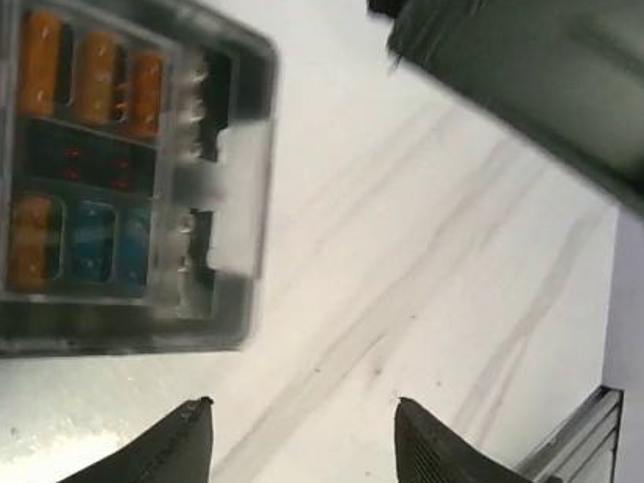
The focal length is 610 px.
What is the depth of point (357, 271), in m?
0.27
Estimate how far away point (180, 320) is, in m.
0.16
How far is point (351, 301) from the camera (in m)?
0.27
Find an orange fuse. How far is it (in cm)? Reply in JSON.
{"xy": [41, 27], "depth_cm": 11.8}
